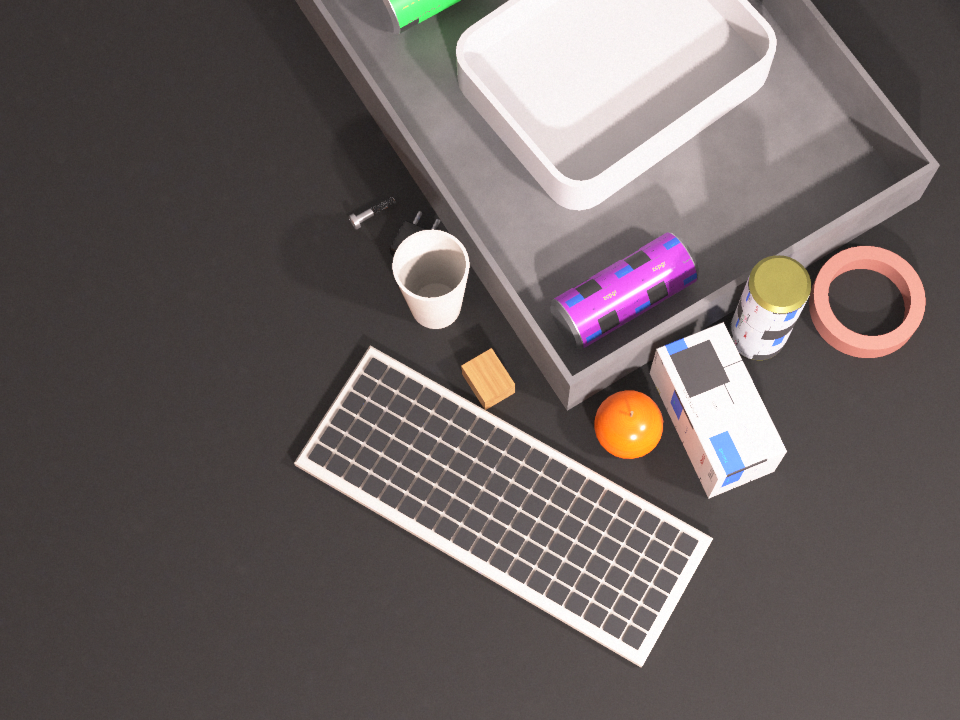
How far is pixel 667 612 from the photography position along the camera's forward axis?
137.4 centimetres

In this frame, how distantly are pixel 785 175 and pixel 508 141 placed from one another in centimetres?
26.8

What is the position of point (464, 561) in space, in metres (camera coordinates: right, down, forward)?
(-0.014, 0.178, 1.393)

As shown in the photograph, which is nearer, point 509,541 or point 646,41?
point 509,541

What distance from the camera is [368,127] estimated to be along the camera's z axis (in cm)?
154.4

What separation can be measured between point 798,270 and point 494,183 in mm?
325

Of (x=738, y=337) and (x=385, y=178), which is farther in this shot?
(x=385, y=178)

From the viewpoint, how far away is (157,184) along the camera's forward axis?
1529mm

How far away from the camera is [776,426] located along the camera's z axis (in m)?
1.441

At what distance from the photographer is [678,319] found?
139.6 cm

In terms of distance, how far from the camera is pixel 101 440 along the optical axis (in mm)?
1447

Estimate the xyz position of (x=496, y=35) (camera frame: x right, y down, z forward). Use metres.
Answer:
(0.016, -0.319, 1.552)

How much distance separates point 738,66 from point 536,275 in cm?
29.7

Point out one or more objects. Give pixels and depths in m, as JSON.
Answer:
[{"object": "box", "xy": [716, 410], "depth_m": 1.372}]

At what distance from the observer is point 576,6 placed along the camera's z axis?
5.173 feet

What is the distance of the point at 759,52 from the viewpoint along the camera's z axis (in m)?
1.548

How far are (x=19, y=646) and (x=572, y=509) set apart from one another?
50.2 cm

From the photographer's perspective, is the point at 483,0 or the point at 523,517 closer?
the point at 523,517
